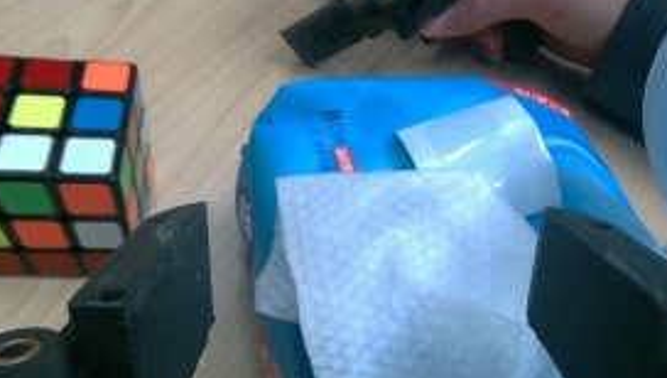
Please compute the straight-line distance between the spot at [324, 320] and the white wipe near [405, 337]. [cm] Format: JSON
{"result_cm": 1.8}

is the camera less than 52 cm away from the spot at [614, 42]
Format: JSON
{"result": true}

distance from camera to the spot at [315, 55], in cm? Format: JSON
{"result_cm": 28.7}

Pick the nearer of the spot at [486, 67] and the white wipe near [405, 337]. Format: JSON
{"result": "white wipe near [405, 337]"}

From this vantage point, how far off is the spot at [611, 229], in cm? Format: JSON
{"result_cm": 8.8}

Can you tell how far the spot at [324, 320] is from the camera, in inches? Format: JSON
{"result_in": 4.6}

